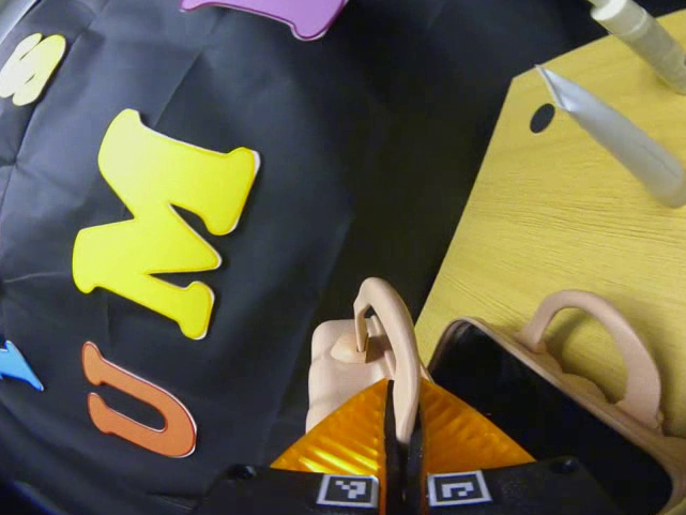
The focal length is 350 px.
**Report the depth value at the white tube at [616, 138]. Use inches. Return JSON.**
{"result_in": 4.8}

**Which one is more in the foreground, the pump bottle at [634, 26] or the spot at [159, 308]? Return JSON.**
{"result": "pump bottle at [634, 26]"}

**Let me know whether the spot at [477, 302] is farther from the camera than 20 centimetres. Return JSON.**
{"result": true}

